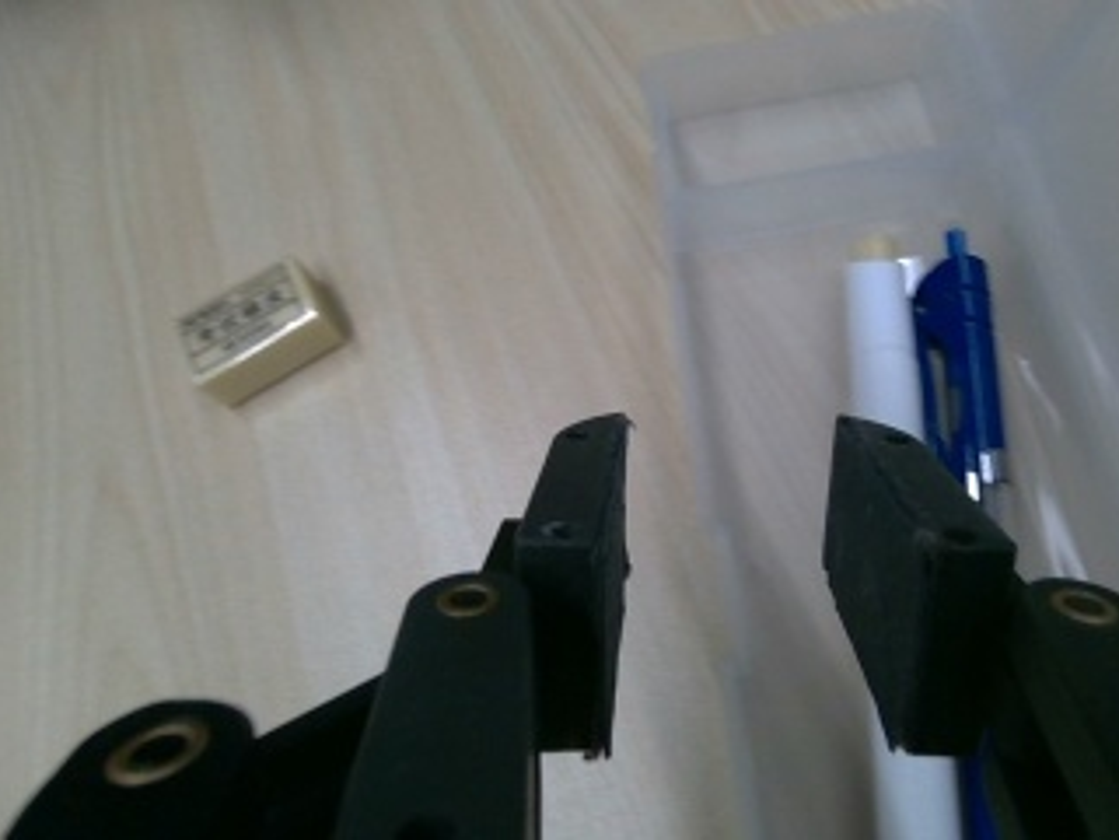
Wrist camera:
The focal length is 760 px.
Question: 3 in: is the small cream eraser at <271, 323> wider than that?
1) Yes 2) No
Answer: 2

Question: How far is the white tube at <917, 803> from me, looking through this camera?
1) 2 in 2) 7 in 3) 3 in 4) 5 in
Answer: 4

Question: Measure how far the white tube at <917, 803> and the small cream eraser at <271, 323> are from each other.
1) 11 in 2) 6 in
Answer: 2

